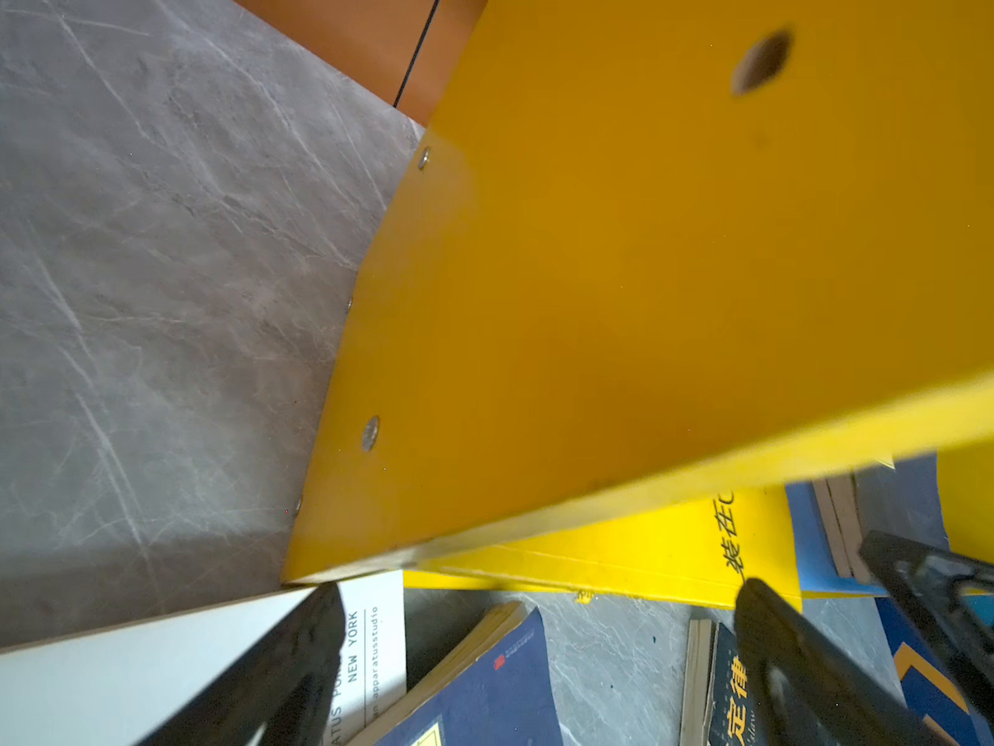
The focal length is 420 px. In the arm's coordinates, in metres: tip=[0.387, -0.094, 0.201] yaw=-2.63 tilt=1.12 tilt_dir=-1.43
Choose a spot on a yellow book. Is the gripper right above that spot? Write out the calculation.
Yellow book: at (684, 552)
Where the gripper would land: (325, 620)
Error right in the image ≈ 0.098 m
Error up in the image ≈ 0.022 m
Image right, in the arm's axes = (cos(yaw), sin(yaw)) = (cos(-2.63), sin(-2.63)) = (-0.872, -0.490)
Image up, in the arm's axes = (-sin(yaw), cos(yaw)) = (0.490, -0.872)
Move = error right × image right + error up × image up = 0.098 × (-0.872, -0.490) + 0.022 × (0.490, -0.872) = (-0.075, -0.067) m
New position = tip + move = (0.387, -0.094) + (-0.075, -0.067) = (0.312, -0.161) m
Length of the move = √((-0.075)² + (-0.067)²) = 0.101 m
Lined up (within 0.02 m)? 0.101 ≥ 0.02, so no
